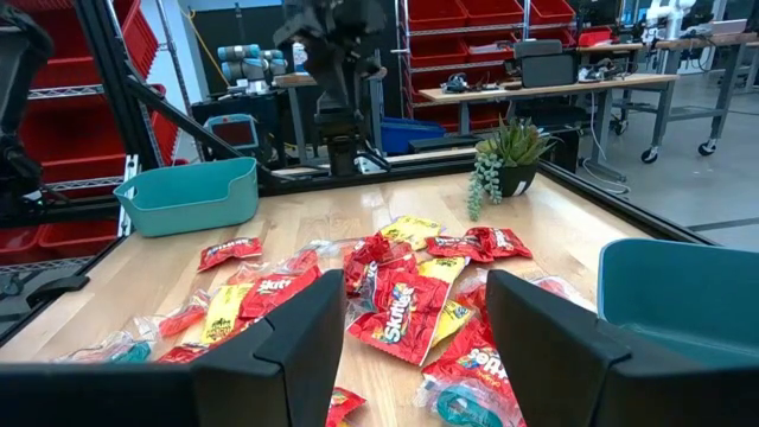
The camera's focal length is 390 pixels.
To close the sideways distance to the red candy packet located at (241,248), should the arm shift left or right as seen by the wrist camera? Left.
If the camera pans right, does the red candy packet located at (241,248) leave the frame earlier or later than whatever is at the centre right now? Earlier.
